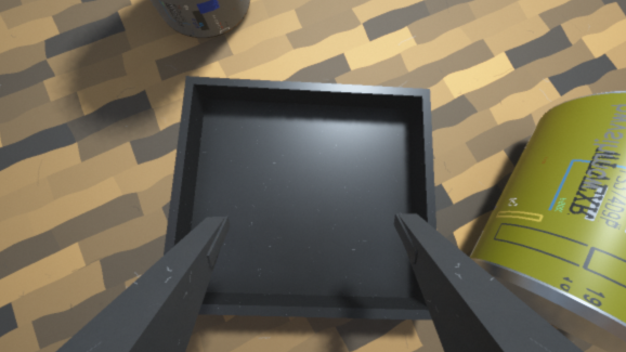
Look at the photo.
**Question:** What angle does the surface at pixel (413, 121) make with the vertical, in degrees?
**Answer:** about 3°

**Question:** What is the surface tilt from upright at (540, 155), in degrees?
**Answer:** about 5°

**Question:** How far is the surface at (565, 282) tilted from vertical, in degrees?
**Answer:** about 47°

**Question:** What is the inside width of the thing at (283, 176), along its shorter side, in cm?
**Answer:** about 12.0 centimeters

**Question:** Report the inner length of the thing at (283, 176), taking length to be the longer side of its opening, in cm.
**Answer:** about 13.7 centimeters

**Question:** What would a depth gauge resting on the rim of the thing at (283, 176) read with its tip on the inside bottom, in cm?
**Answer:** about 2.0 centimeters

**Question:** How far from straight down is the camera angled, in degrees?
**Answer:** about 9°

